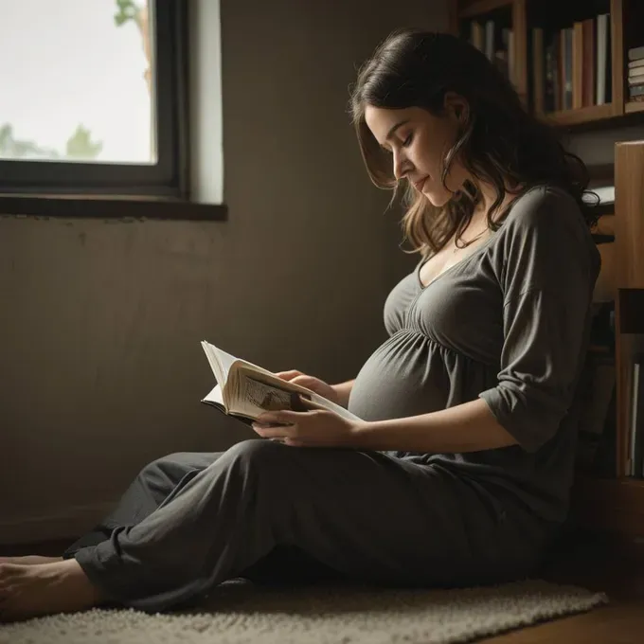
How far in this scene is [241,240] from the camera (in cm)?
220

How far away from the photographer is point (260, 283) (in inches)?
87.7

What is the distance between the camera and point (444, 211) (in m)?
1.78

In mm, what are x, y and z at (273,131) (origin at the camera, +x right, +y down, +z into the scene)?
(-116, -452, 2238)

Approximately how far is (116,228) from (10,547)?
0.71 m

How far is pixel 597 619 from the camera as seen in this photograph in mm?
1411

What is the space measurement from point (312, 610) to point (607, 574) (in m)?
0.59

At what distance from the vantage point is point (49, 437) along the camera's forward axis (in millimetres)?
2012

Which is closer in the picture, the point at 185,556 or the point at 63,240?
the point at 185,556

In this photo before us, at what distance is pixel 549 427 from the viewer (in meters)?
1.44

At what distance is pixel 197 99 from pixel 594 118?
929 millimetres

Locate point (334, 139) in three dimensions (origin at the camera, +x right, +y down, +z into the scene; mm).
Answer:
(31, -449, 2326)

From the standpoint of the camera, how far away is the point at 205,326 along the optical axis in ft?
7.09

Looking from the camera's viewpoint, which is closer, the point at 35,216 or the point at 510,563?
the point at 510,563

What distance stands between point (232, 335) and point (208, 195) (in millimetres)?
337

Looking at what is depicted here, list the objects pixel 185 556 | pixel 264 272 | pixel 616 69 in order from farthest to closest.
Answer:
pixel 264 272, pixel 616 69, pixel 185 556

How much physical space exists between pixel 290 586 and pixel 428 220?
734mm

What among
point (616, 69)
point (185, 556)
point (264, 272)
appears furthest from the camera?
point (264, 272)

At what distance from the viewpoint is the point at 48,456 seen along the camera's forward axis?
202cm

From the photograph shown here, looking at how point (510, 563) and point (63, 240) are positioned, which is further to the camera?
point (63, 240)

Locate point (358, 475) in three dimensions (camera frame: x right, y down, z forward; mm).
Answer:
(54, 230, 1410)

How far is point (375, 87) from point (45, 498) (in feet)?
3.69

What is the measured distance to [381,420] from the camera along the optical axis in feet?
5.04
